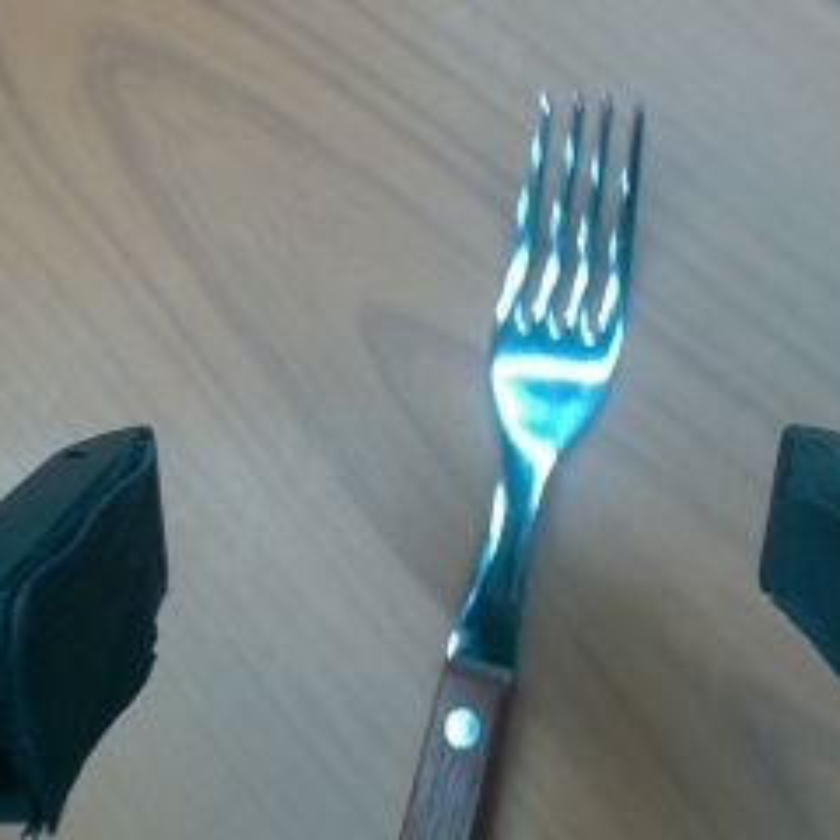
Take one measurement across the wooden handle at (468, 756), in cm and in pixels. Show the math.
True size: about 1.2 cm
Edges: (426, 746), (494, 763)
Size in the image = sqrt((494 - 426)^2 + (763 - 746)^2) = 70 px
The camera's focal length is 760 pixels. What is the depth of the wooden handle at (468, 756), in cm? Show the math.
Distance from the camera = focal length * true size / size in the image = 760 * 1.2 / 70 = 13.0 cm
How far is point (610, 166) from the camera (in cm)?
15.6
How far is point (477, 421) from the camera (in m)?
0.154
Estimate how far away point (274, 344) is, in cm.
16.7
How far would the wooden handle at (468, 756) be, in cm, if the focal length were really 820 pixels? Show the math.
Distance from the camera = focal length * true size / size in the image = 820 * 1.2 / 70 = 14.1 cm
